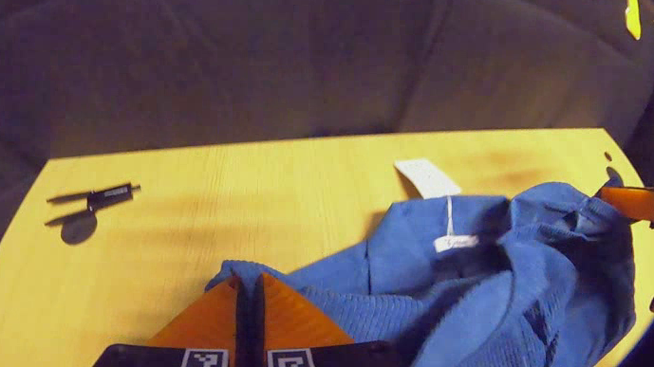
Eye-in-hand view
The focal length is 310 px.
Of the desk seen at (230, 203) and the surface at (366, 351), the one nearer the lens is the surface at (366, 351).
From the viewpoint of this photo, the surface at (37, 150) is 28.9cm away.
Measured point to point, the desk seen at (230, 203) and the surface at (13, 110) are 32.9cm apart.
